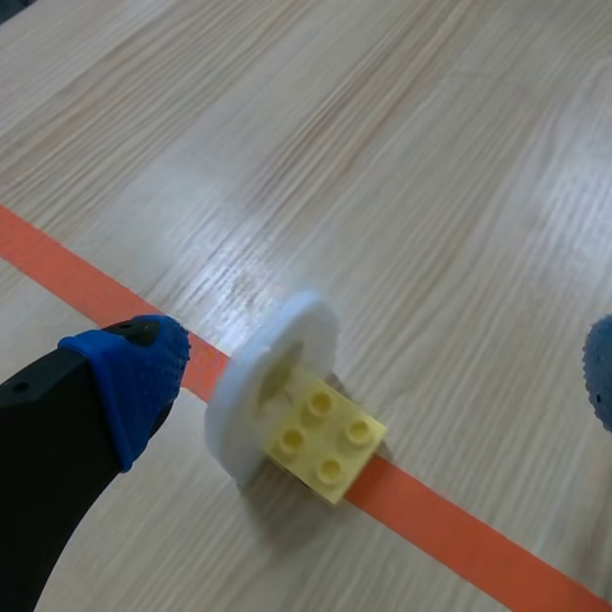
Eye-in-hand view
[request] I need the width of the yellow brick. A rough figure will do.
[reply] 0.03 metres wide.
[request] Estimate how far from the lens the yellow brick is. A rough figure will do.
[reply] Roughly 0.18 metres from the viewpoint.
